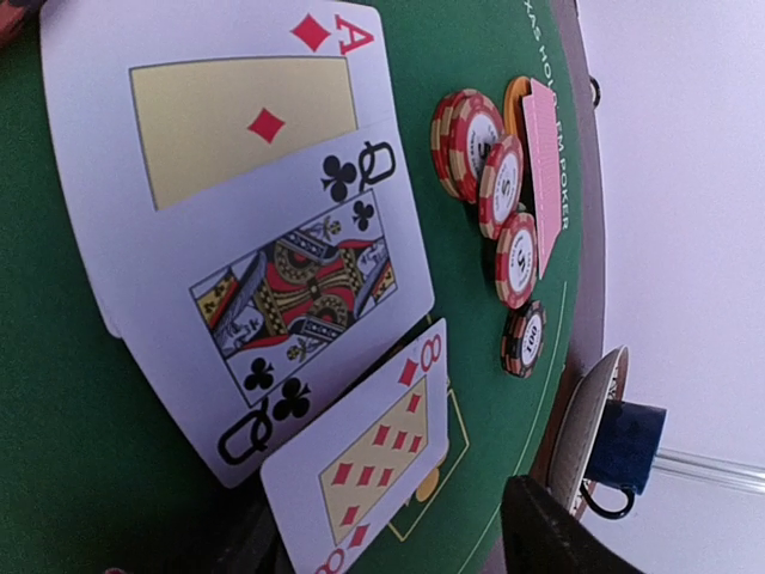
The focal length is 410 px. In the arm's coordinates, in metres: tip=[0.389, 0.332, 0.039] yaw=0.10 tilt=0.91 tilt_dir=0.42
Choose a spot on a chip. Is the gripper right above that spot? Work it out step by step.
Chip: at (503, 172)
Where the gripper would land: (347, 477)
Offset right in the picture ~ 0.071 m
Offset up in the picture ~ 0.084 m
Picture right, in the arm's axes = (cos(yaw), sin(yaw)) = (cos(0.10), sin(0.10)) = (0.995, 0.100)
Picture up, in the arm's axes = (-sin(yaw), cos(yaw)) = (-0.100, 0.995)
Move = offset right * picture right + offset up * picture up = 0.071 * (0.995, 0.100) + 0.084 * (-0.100, 0.995) = (0.062, 0.091) m
New position = tip + move = (0.389, 0.332) + (0.062, 0.091) = (0.451, 0.423) m
Length of the move = sqrt(0.062**2 + 0.091**2) = 0.110 m
Lined up (within 0.02 m)? 0.110 >= 0.02, so no
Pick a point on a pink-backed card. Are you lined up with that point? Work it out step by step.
Pink-backed card: at (540, 116)
Where the gripper would land: (347, 477)
Offset right in the picture ~ 0.135 m
Offset up in the picture ~ 0.121 m
Picture right, in the arm's axes = (cos(yaw), sin(yaw)) = (cos(0.10), sin(0.10)) = (0.995, 0.100)
Picture up, in the arm's axes = (-sin(yaw), cos(yaw)) = (-0.100, 0.995)
Move = offset right * picture right + offset up * picture up = 0.135 * (0.995, 0.100) + 0.121 * (-0.100, 0.995) = (0.122, 0.134) m
New position = tip + move = (0.389, 0.332) + (0.122, 0.134) = (0.511, 0.466) m
Length of the move = sqrt(0.122**2 + 0.134**2) = 0.181 m
Lined up (within 0.02 m)? 0.181 >= 0.02, so no
